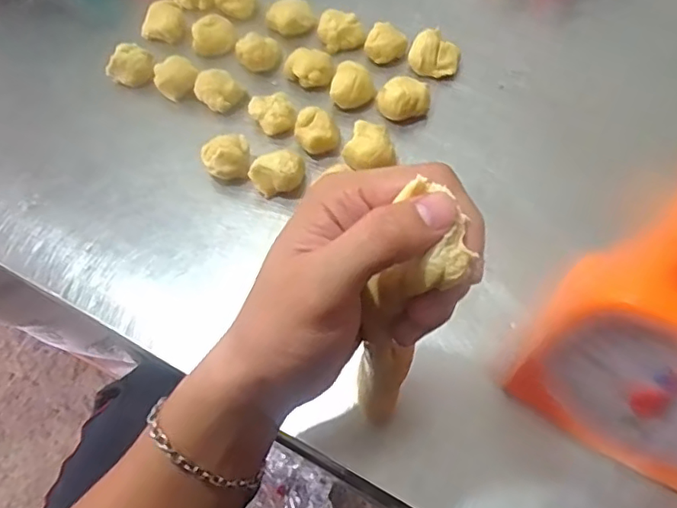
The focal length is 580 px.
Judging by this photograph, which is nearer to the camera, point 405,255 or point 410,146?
point 405,255

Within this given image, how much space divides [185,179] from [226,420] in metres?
0.263

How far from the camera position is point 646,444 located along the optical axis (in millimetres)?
290

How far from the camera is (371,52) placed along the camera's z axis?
0.526m

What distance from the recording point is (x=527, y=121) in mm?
501

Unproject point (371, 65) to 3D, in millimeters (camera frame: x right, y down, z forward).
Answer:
(31, -176, 543)

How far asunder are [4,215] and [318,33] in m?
0.316

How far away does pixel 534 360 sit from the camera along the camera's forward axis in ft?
1.090

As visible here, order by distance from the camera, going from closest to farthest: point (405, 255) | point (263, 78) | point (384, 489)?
1. point (405, 255)
2. point (384, 489)
3. point (263, 78)

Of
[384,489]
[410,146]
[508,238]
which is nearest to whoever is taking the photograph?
[384,489]

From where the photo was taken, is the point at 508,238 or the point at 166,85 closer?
the point at 508,238

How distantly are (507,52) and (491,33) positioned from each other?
1.17 inches

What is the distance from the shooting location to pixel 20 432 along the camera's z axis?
44.73 inches

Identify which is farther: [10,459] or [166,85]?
[10,459]

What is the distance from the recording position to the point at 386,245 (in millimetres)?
213

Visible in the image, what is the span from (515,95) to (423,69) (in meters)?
0.085

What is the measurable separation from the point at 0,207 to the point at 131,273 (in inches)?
5.39

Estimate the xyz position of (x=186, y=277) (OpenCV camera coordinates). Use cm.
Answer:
(-11.4, 1.7, 43.2)

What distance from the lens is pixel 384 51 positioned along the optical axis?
0.527m

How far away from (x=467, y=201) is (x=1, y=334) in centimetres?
131.1

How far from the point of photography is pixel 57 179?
0.482 metres

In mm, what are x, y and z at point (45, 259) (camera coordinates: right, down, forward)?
(-225, 4, 445)

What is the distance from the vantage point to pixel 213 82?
50.3 cm
